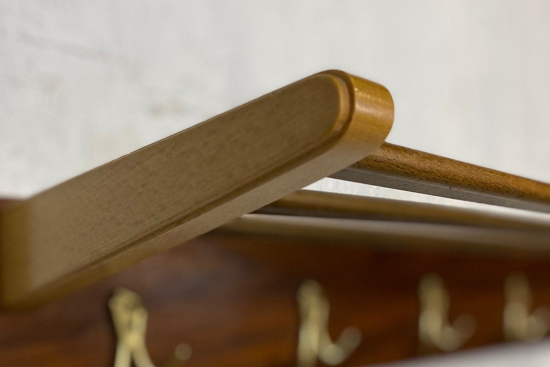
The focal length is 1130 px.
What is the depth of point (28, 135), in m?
0.631
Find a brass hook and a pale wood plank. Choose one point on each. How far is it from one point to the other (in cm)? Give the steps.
Brass hook: at (132, 350), depth ≈ 65.4 cm
Pale wood plank: at (189, 184), depth ≈ 46.0 cm
Offset across the image ≈ 8.7 cm
Depth offset = 65.4 − 46.0 = 19.4 cm
Straight-line distance = √(offset across the image² + depth offset²) = √(8.7² + 19.4²) = 21.3 cm
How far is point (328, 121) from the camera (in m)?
0.423
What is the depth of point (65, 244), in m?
0.531
